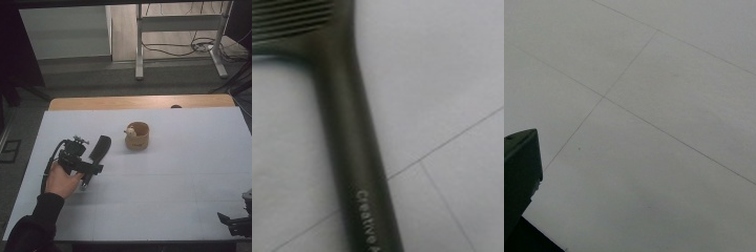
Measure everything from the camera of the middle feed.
The range from the camera to the surface at [426, 124] is 15.7 cm.
In this image, the depth of the comb at [344, 92] is roughly 14.1 cm.
As far as I can tell, the surface at [284, 179] is 14.4 cm from the camera.
The distance of the surface at [476, 99] from the comb at [344, 92] is about 5.8 cm.
In this image, the depth of the surface at [328, 120] is roughly 13.9 cm.
